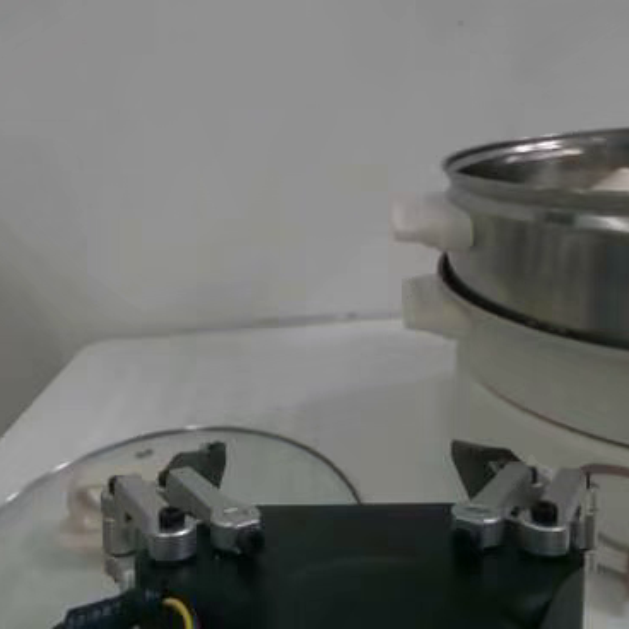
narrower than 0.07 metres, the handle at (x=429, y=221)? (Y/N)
Y.

